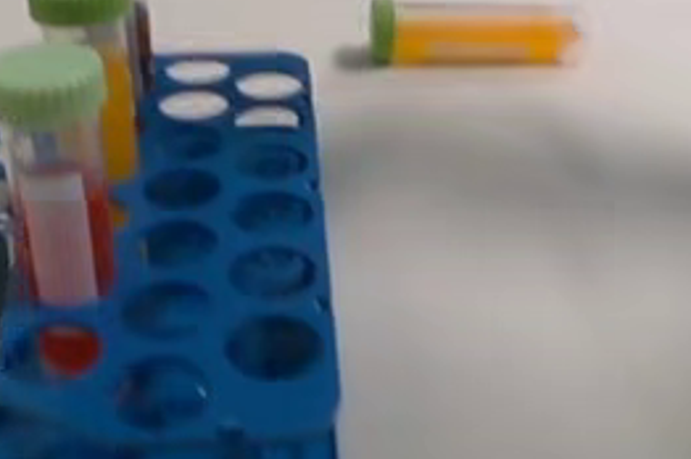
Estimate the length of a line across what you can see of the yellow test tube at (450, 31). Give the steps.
Real size ≈ 11.3 cm
Edges: (373, 31), (578, 31)
Apparent size = 578 - 373 = 205 px
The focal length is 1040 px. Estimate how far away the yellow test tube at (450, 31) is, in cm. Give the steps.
Distance = focal length × real size / apparent size = 1040 × 11.3 / 205 = 57.3 cm
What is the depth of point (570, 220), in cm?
42.1
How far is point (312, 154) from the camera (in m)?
0.385
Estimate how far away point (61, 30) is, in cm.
34.0
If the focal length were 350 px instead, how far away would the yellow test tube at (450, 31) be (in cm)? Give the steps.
Distance = focal length × real size / apparent size = 350 × 11.3 / 205 = 19.3 cm
